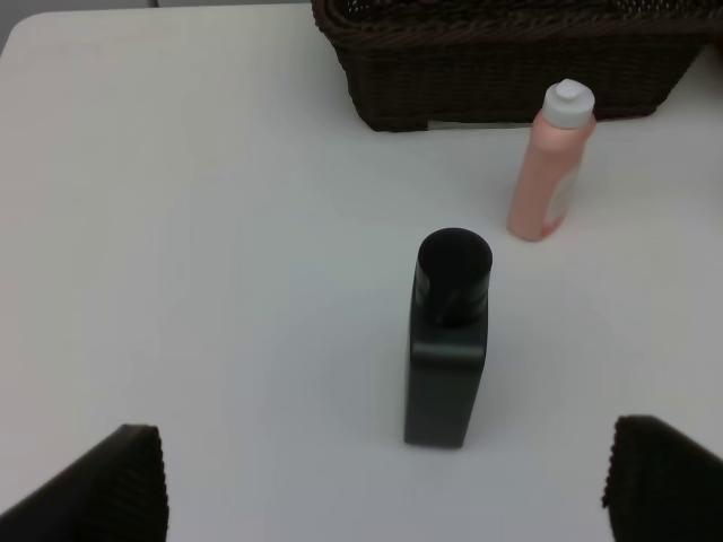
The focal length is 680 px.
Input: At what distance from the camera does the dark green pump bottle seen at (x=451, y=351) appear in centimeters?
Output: 29.3 cm.
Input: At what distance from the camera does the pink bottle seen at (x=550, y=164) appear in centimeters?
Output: 40.3 cm.
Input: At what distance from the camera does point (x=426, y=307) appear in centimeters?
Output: 29.2 cm.
